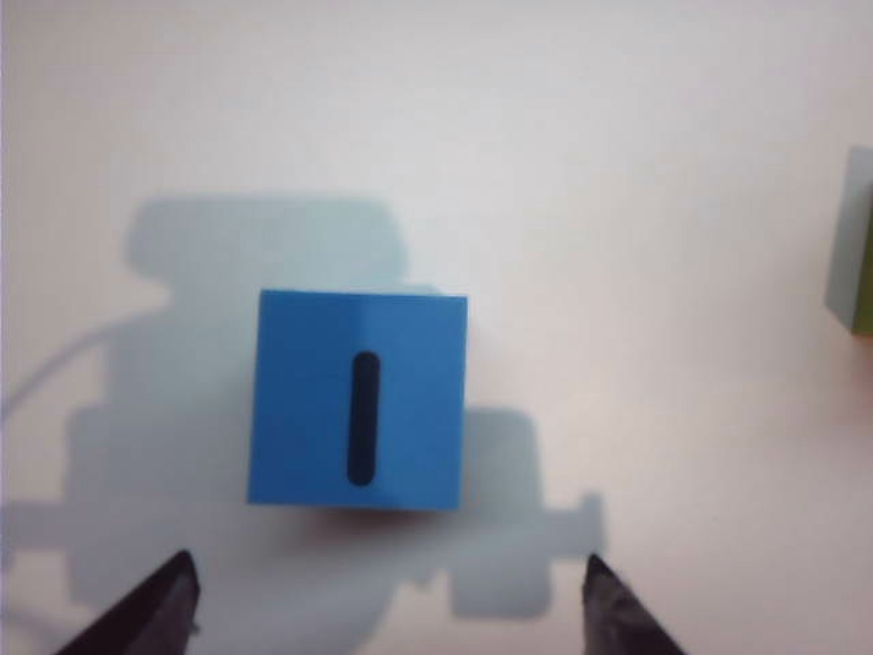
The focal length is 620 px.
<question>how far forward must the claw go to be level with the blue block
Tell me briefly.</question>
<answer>5.6 centimeters or so.</answer>
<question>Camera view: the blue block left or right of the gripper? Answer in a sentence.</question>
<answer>I'd say left.</answer>
